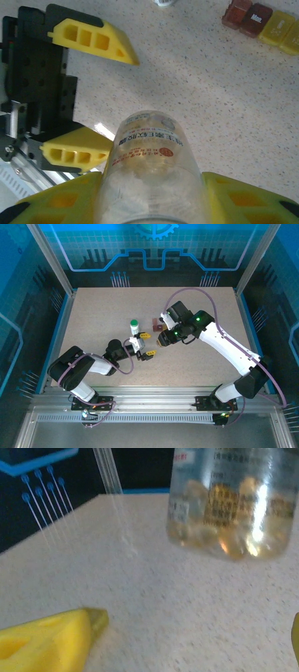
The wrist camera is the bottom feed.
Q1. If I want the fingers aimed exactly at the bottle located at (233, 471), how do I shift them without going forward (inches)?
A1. 0.5 to the right and 2.1 up

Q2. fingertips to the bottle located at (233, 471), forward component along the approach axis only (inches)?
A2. 0.6

